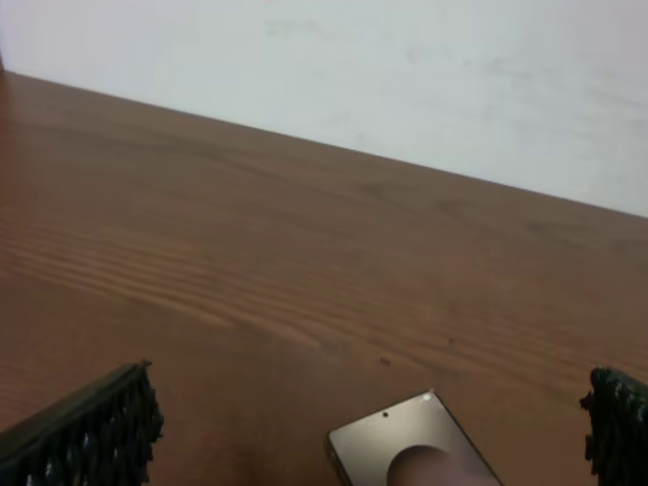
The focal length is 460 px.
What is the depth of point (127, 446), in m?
0.087
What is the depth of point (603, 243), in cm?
53.6
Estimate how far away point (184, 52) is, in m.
0.577
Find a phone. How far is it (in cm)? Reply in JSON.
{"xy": [403, 448], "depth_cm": 25.7}
